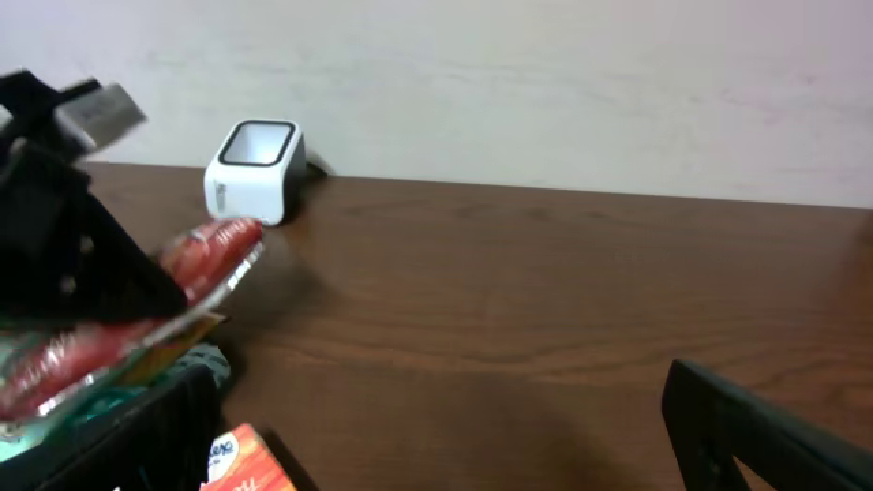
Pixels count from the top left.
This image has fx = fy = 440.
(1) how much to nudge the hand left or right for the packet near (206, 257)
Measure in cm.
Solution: 13.3 cm to the left.
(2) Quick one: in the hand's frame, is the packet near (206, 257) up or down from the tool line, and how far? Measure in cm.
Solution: 4.3 cm down.
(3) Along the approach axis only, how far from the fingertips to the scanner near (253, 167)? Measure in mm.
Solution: 388 mm.
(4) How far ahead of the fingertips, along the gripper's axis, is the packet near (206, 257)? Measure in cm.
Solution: 15.8 cm.
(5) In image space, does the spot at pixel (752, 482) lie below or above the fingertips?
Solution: Below.
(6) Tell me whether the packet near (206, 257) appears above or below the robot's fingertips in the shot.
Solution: Above.
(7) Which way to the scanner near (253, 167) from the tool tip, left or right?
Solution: Left.
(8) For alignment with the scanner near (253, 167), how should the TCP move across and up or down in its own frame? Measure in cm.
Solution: 19.4 cm to the left and 5.0 cm down.
